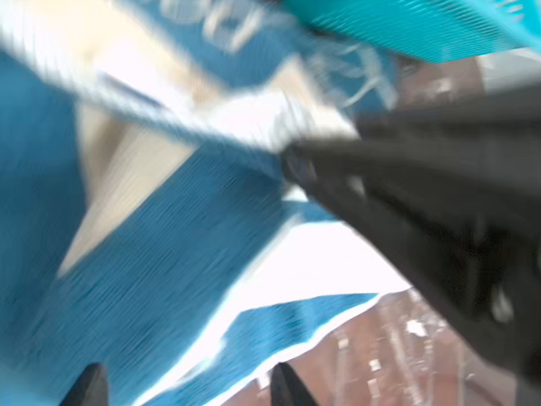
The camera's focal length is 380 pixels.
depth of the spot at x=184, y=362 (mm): 124
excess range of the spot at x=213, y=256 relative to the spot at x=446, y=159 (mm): 37
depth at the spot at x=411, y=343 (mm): 358
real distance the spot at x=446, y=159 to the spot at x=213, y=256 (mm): 72
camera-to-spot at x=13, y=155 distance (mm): 125
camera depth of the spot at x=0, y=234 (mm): 120
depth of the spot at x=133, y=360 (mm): 117
